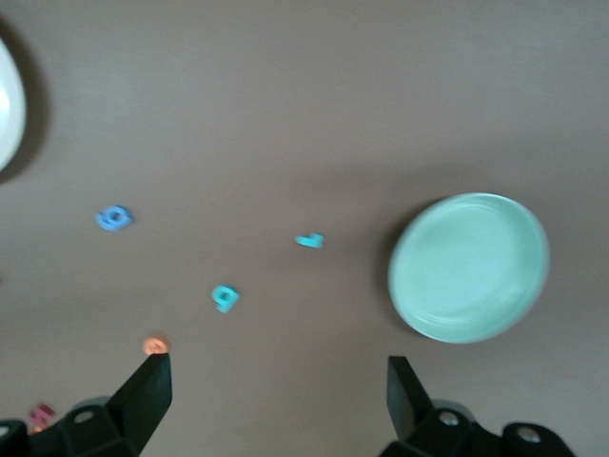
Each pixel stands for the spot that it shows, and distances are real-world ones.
[INFO] point-to-point distance pixel (x=137, y=60)–pixel (x=488, y=92): 38.9 cm
[INFO] pixel (x=120, y=123) distance to camera: 39.8 cm
[INFO] pixel (x=118, y=119) camera depth: 39.7 cm
